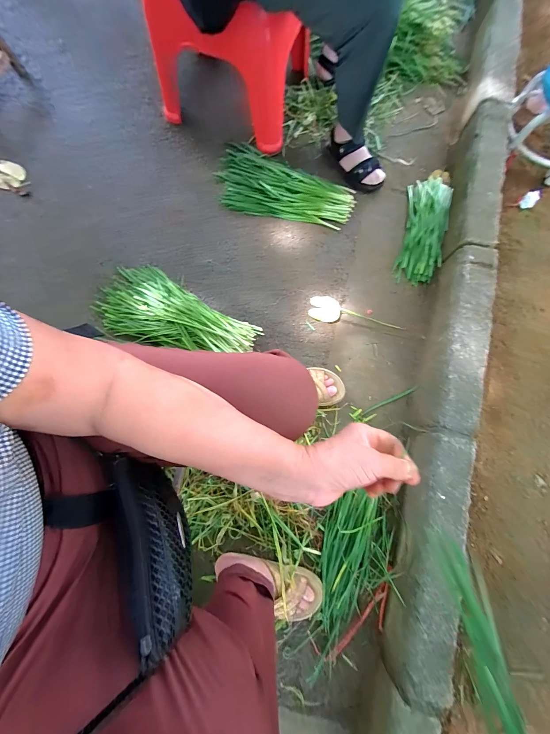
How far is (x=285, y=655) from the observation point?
63.3cm

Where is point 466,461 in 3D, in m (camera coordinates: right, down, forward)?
(0.423, 0.208, 0.604)

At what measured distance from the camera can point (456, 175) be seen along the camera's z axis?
84.6 centimetres

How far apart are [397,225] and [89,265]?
3.128 feet

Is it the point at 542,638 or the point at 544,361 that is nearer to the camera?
the point at 542,638

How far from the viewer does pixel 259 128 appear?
2.811 feet

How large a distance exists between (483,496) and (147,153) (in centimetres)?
143.7

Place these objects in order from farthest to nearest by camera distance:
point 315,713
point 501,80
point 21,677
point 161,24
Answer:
1. point 501,80
2. point 161,24
3. point 315,713
4. point 21,677

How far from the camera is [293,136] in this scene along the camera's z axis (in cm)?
92.6

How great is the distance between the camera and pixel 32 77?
0.972m

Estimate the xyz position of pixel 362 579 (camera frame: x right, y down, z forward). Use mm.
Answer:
(207, 502, 647)

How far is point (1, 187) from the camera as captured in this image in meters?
0.858

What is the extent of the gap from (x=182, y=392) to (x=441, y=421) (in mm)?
615

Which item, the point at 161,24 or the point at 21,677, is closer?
the point at 21,677

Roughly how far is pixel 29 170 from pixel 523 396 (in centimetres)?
167.1

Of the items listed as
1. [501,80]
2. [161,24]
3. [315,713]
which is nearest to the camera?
[315,713]

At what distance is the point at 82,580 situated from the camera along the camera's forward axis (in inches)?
11.27

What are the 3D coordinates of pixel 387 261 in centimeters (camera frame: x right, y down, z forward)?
(34.2, -31.8, 83.0)

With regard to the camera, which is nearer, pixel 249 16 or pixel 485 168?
pixel 249 16

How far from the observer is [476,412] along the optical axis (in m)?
0.633

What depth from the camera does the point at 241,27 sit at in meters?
0.631

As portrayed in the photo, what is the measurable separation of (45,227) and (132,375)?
94.8 centimetres

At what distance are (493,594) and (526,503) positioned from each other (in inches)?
9.25
